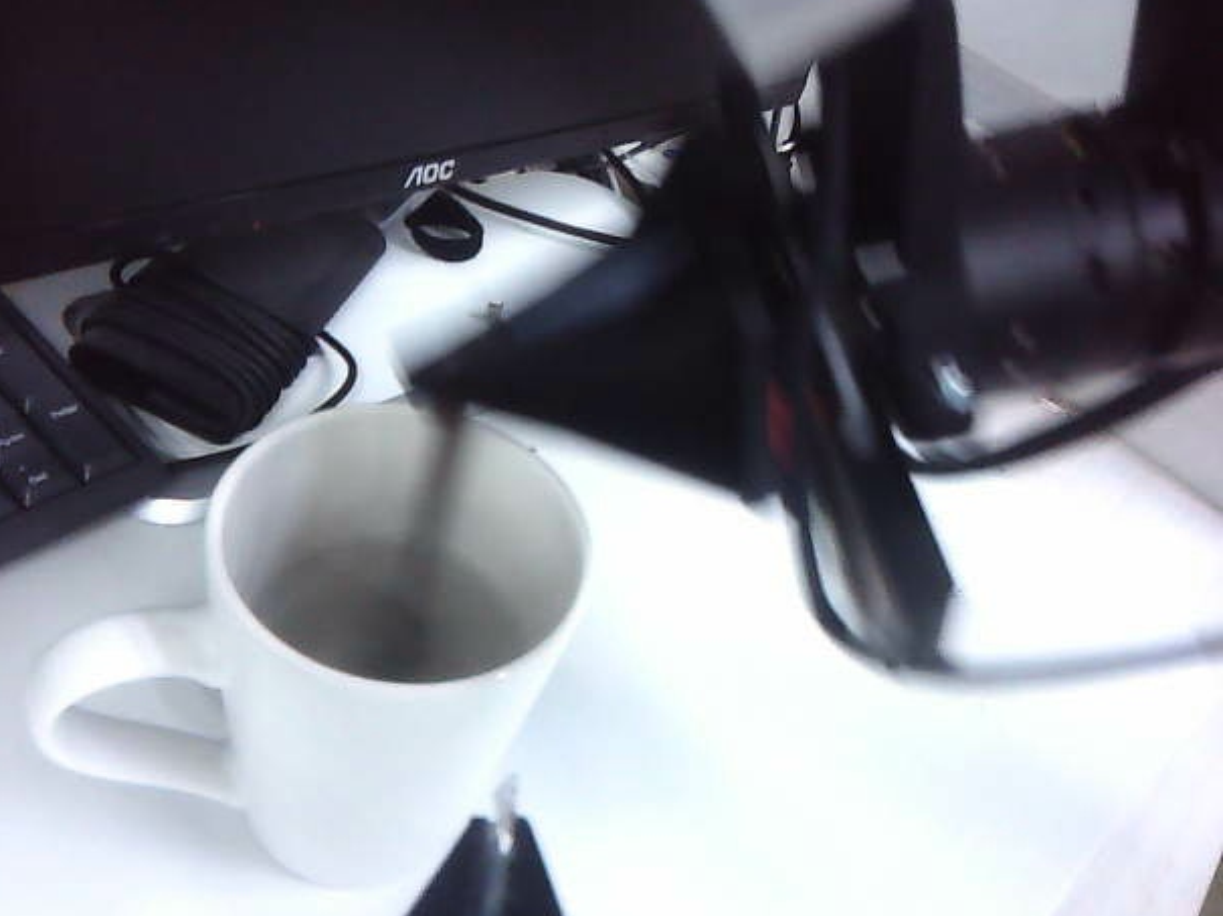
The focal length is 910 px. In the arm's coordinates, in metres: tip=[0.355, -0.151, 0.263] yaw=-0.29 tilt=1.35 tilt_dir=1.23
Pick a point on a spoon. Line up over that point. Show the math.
Spoon: at (431, 506)
Going straight down, the gripper lands: below the image
Offset right in the image ≈ -0.017 m
Offset up in the image ≈ 0.127 m
Image right, in the arm's axes = (cos(yaw), sin(yaw)) = (cos(-0.29), sin(-0.29)) = (0.958, -0.286)
Image up, in the arm's axes = (-sin(yaw), cos(yaw)) = (0.286, 0.958)
Move = offset right × image right + offset up × image up = -0.017 × (0.958, -0.286) + 0.127 × (0.286, 0.958) = (0.020, 0.127) m
Goal = tip + move = (0.355, -0.151) + (0.020, 0.127) = (0.375, -0.024) m
Distance to move = √(0.020² + 0.127²) = 0.129 m
Already lined up (within 0.02 m)? 0.129 ≥ 0.02, so no
